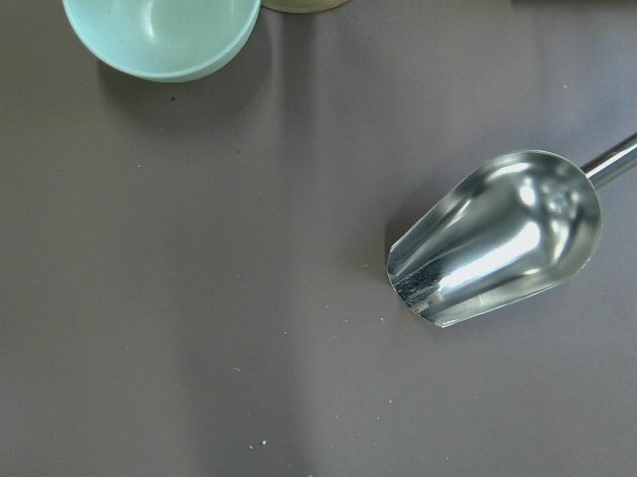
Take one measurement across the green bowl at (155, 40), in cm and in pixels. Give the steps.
Real size ≈ 10.7 cm
Opposite edges: (82, 41), (245, 41)
Size in pixels = 245 − 82 = 163 px
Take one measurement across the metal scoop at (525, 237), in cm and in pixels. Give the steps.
Real size ≈ 10.0 cm
Opposite edges: (494, 159), (546, 289)
Size in pixels = √((546 − 494)² + (289 − 159)²) = 140 px
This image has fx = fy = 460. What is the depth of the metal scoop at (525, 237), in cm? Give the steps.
Distance = focal length × real size / size in pixels = 460 × 10.0 / 140 = 32.9 cm
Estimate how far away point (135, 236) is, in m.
0.358
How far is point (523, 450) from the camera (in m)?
0.351
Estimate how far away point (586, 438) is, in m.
0.349
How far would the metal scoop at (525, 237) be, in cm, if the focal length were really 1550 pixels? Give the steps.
Distance = focal length × real size / size in pixels = 1550 × 10.0 / 140 = 110.7 cm
